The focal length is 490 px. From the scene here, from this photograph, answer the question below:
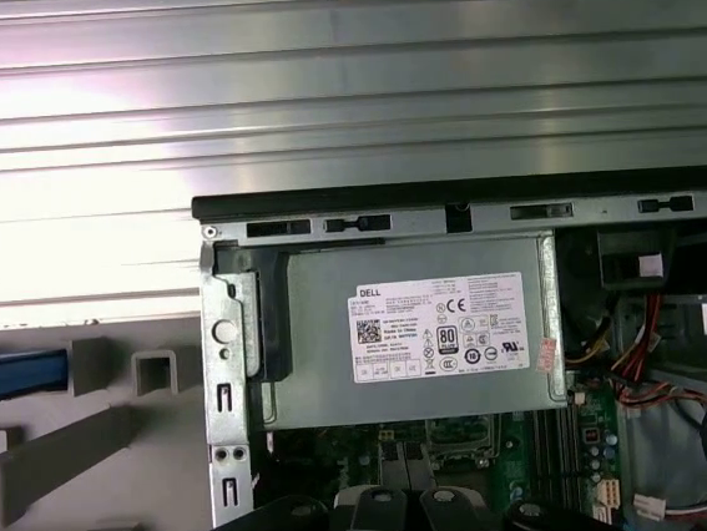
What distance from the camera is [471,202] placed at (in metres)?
0.21

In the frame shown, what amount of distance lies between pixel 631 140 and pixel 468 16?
0.16m

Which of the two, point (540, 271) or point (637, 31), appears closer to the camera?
point (540, 271)

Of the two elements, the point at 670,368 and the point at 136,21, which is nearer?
the point at 670,368

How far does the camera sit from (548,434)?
34.2 cm

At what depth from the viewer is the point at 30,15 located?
1.302ft

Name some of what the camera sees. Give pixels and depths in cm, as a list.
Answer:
- disk [15, 375]: 28.7 cm

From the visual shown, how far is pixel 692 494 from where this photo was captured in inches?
13.84

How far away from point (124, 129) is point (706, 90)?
0.46 metres

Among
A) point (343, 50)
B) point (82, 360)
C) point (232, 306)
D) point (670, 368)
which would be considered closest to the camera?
point (232, 306)

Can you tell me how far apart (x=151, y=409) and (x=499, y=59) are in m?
0.38

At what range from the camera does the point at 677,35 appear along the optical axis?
15.17 inches

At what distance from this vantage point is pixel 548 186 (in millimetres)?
207

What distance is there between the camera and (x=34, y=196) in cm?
38.6

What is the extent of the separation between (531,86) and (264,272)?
0.29 meters

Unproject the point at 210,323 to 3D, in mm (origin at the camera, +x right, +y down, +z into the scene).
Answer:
(-58, 24, 202)

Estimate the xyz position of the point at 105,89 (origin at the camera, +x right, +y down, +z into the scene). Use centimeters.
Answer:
(-19.3, -13.8, 39.1)

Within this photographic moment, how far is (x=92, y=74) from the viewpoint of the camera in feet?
1.29
